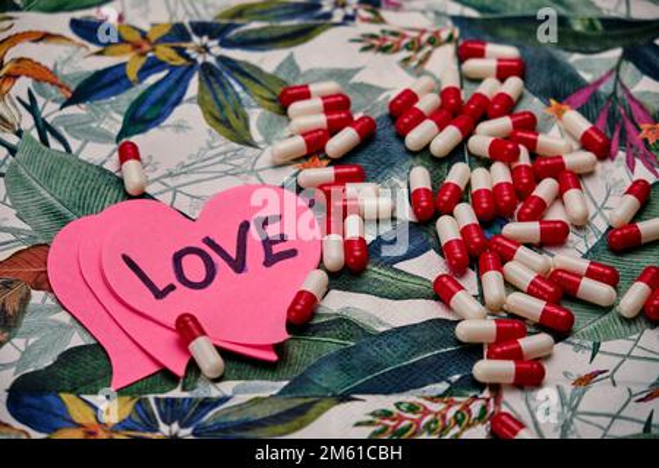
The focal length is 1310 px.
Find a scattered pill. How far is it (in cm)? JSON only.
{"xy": [199, 345], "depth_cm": 36.5}
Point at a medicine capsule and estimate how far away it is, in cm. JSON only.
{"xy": [539, 312], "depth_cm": 37.7}
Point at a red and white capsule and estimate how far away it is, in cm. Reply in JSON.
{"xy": [489, 331], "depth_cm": 37.3}
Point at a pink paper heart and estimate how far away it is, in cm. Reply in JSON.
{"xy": [216, 262], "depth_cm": 39.0}
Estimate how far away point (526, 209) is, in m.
0.404
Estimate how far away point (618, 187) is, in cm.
41.7
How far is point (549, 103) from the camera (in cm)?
44.1
